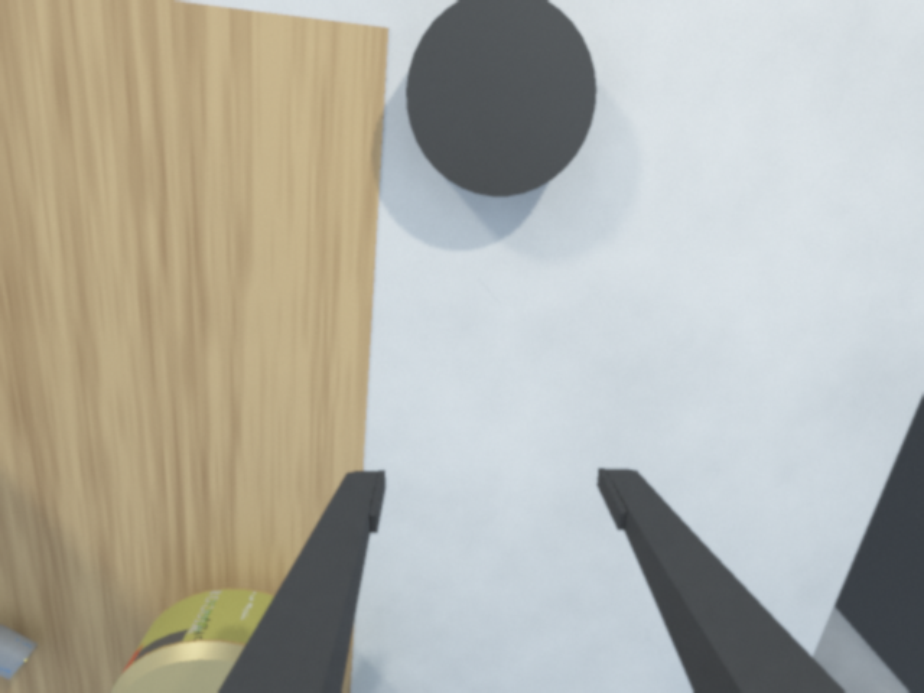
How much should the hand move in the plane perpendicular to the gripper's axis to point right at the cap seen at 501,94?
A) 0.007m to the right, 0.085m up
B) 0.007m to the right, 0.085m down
A) 0.007m to the right, 0.085m up
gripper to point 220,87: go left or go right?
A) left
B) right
A) left
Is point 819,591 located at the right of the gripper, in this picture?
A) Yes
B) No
A) Yes
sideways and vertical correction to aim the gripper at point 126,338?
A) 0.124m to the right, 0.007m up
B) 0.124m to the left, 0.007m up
B) 0.124m to the left, 0.007m up
